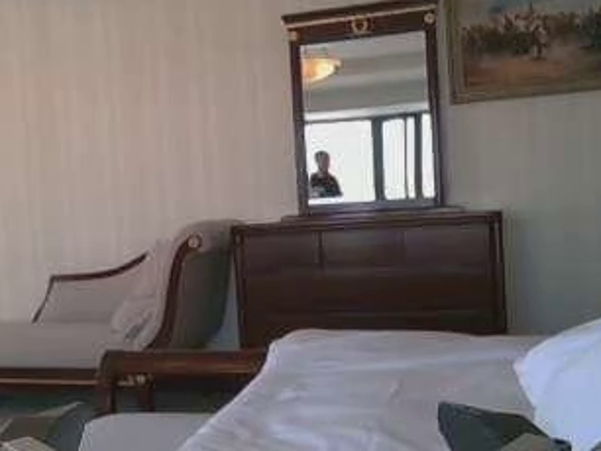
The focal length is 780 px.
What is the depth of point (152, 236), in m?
4.14
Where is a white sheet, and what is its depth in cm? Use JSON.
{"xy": [338, 408], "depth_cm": 122.2}
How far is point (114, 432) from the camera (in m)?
1.82
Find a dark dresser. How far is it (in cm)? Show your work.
Pixel: (395, 269)
Opposite edges: (239, 283), (503, 270)
Size in pixels = sqrt((503 - 239)^2 + (283 - 270)^2) = 264 px
Actual size ≈ 113.3 cm
Distance = focal length * actual size / size in pixels = 780 * 113.3 / 264 = 334.8 cm
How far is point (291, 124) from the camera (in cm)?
389.4
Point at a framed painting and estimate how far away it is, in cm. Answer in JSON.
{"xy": [543, 26], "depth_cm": 351.4}
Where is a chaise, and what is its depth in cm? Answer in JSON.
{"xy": [163, 300], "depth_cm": 335.9}
